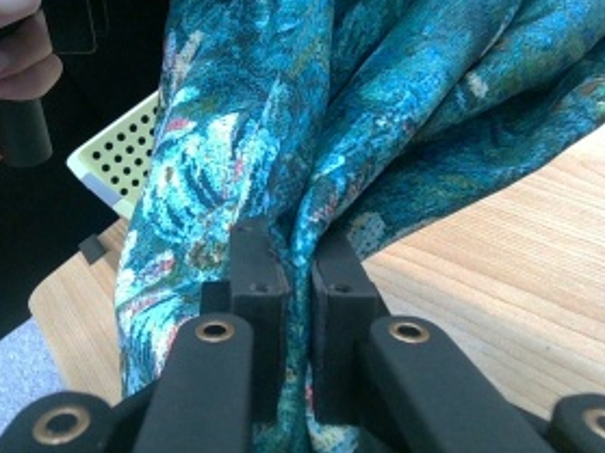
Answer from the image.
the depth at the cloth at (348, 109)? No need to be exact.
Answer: 0.11 meters
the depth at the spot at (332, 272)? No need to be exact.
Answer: 0.09 meters
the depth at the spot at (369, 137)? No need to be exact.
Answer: 0.10 meters
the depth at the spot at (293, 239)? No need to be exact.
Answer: 0.10 meters
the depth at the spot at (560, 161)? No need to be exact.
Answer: 0.32 meters
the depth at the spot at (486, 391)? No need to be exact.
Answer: 0.06 meters
